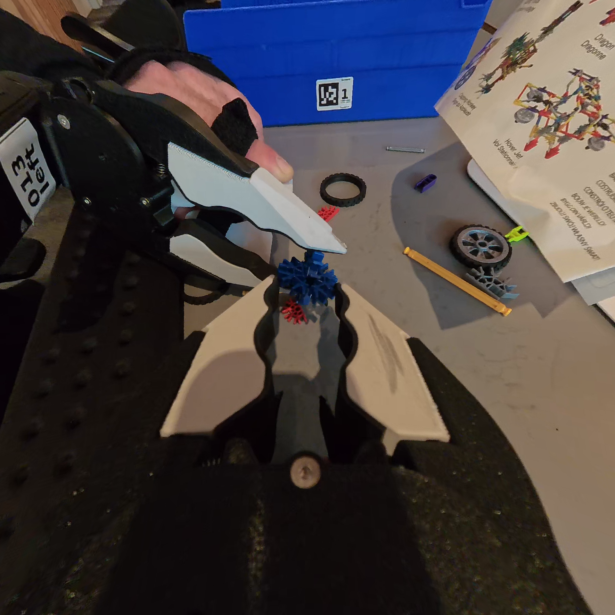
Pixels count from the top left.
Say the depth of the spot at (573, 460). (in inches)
~6 in

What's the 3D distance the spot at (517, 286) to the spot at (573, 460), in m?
~0.11 m

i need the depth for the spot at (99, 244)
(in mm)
~209 mm

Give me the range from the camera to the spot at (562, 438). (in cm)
~15 cm

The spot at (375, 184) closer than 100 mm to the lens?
no

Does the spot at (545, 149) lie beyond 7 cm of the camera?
yes

